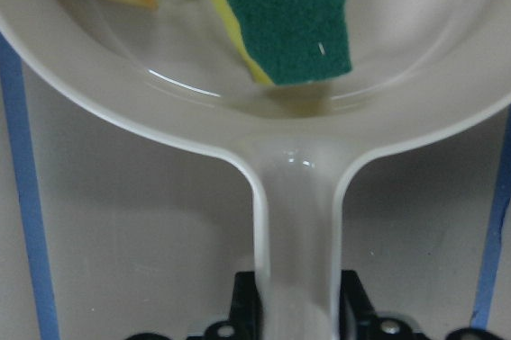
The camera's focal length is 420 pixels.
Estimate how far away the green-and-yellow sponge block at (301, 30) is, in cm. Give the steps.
Real size ≈ 5.0 cm
Edges: (226, 30), (347, 30)
Size in pixels = 347 − 226 = 121 px
Depth = focal length × real size / size in pixels = 420 × 5.0 / 121 = 17.4 cm
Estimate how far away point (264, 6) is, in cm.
16.5
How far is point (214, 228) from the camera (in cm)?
21.4
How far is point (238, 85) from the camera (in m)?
0.19
